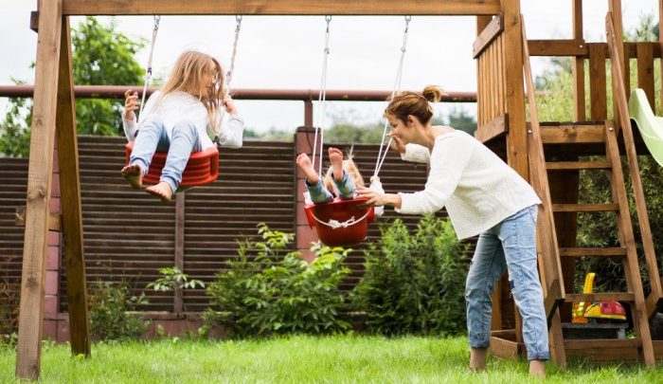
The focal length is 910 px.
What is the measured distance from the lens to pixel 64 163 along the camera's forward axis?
5.71 meters

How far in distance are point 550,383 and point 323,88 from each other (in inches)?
90.9

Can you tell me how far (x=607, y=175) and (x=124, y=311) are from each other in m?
4.56

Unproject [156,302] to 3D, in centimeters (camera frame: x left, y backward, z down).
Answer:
(163, -847, 103)

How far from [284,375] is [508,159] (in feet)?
6.38

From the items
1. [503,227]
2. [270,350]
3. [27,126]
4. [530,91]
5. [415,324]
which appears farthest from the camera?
[27,126]

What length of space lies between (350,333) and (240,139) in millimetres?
2894

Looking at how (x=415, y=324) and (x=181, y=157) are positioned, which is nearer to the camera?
(x=181, y=157)

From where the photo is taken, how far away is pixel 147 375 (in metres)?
5.05

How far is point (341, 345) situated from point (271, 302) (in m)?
1.32

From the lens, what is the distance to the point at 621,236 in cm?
566

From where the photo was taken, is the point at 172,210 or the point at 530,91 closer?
the point at 530,91

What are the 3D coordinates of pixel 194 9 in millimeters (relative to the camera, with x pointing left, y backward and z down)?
(813, -5410, -1080)

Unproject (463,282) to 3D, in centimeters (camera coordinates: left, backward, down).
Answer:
(-117, -803, 79)

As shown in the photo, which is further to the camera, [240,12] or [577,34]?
[577,34]

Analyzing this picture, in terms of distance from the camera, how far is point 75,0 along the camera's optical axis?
5.43 metres

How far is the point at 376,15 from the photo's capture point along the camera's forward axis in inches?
214

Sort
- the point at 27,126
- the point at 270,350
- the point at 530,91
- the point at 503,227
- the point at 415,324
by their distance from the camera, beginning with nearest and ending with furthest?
the point at 503,227
the point at 530,91
the point at 270,350
the point at 415,324
the point at 27,126

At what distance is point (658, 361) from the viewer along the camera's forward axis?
18.1ft

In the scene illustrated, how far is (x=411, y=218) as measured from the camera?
8883 mm

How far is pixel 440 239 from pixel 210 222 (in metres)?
2.16

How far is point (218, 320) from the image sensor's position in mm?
8086

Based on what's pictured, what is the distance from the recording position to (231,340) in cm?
764
